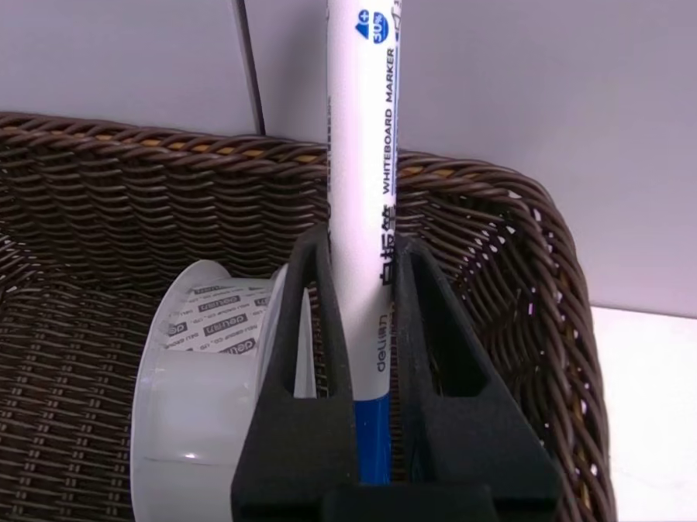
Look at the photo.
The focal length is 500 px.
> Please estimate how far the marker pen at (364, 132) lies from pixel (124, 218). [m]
0.161 meters or so.
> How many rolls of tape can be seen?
There is one roll of tape.
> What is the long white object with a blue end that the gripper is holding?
A whiteboard marker
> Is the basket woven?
Yes, the basket is woven.
